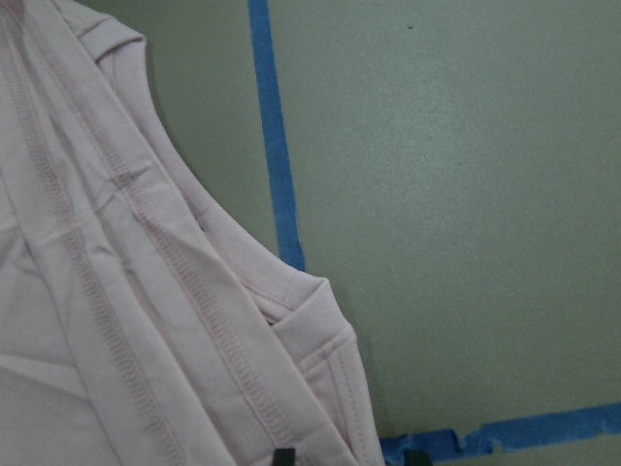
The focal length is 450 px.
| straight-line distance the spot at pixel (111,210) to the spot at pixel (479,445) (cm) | 17.2 |
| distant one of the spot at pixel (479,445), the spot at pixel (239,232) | spot at pixel (239,232) |
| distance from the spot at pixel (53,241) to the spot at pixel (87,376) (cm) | 5.9 |
